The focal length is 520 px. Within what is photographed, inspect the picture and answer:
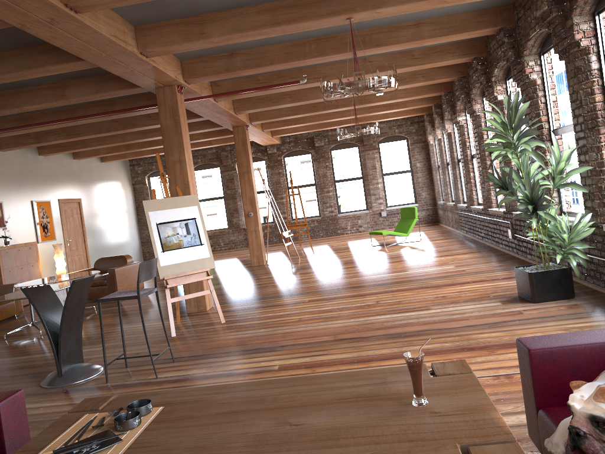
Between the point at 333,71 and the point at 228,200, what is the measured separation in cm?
1164

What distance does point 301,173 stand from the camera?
53.7 ft

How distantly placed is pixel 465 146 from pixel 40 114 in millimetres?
8064

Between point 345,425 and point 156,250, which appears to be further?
point 156,250

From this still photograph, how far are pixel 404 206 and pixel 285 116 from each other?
19.8ft

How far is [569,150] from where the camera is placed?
4756mm

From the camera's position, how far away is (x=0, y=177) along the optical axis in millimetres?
10564

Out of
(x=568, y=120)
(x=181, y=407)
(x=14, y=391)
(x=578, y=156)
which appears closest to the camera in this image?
(x=181, y=407)

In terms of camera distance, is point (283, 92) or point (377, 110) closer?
point (283, 92)

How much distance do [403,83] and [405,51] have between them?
4.87 feet

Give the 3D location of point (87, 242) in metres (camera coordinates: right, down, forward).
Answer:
(-5.55, 1.01, 13.49)

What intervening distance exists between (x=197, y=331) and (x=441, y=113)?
28.4ft

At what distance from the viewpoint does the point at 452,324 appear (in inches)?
189

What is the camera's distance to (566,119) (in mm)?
6012

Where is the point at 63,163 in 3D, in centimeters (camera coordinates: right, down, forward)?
(-590, -97, 1292)

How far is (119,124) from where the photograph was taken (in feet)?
33.4

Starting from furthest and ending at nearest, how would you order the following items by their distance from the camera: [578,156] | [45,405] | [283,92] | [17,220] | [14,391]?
[17,220] → [283,92] → [578,156] → [45,405] → [14,391]

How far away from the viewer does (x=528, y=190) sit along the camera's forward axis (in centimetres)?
505

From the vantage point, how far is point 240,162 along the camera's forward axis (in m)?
11.4

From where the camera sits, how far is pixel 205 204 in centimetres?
1667

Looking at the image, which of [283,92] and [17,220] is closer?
[283,92]

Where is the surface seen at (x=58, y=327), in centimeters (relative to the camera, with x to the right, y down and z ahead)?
(-223, 114, 479)

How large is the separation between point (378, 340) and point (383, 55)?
198 inches
